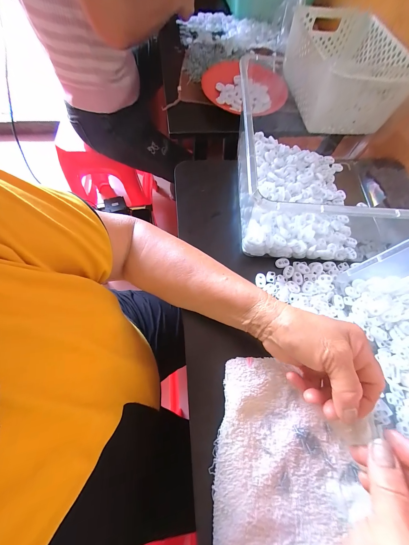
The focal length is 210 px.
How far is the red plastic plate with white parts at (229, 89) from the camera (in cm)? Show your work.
Edge pixels: (200, 81), (287, 95)
Physical size ≈ 21.7 cm
Apparent size = sqrt((287 - 200)^2 + (95 - 81)^2) = 88 px
Depth = focal length * physical size / apparent size = 210 * 21.7 / 88 = 51.8 cm
